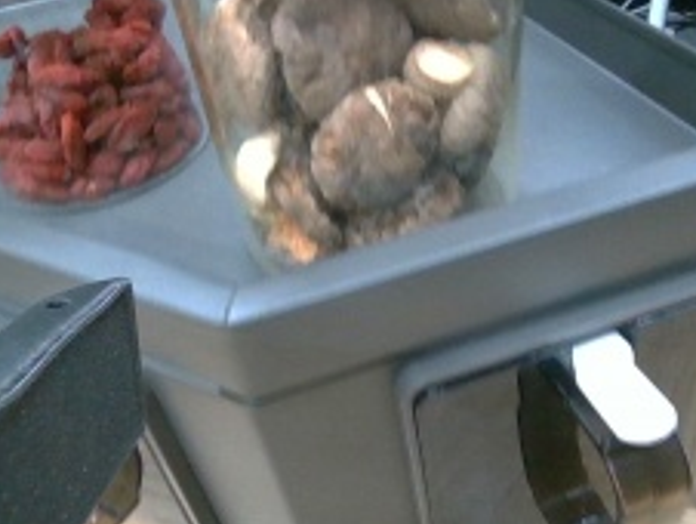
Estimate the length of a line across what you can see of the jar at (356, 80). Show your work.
Physical size: about 6.0 cm
Edges: (198, 80), (512, 80)
Apparent size = 512 - 198 = 314 px
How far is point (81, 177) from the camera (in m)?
0.172
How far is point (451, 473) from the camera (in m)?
0.146
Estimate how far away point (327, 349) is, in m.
0.119
